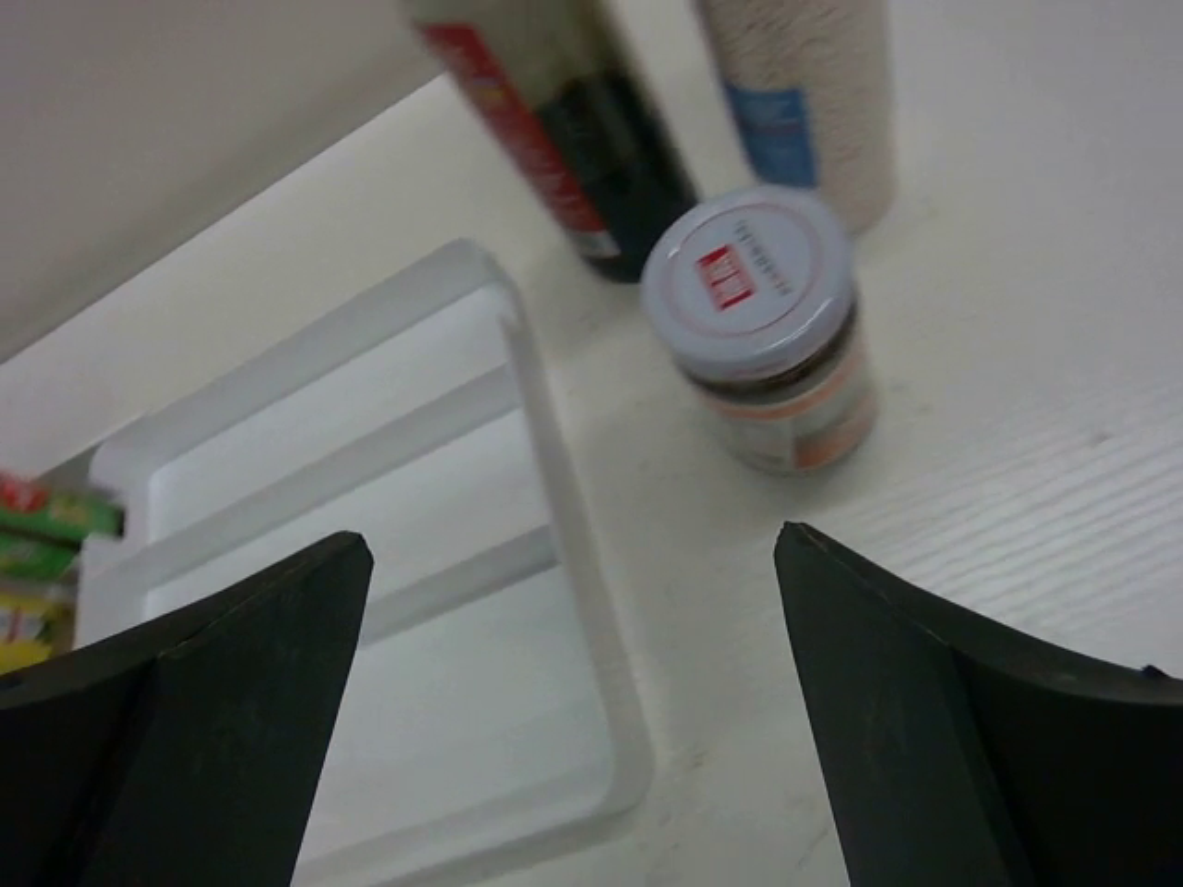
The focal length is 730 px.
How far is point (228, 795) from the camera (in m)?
0.092
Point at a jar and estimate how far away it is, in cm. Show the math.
Location: (749, 294)
Edge pixels: (667, 347), (859, 315)
Apparent span = sqrt((859 - 667)^2 + (347 - 315)^2) = 195 px
Real span: about 5.5 cm
Distance from the camera = focal length * real span / apparent span = 730 * 5.5 / 195 = 20.6 cm
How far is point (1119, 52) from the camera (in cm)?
28.9
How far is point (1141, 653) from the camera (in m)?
0.217
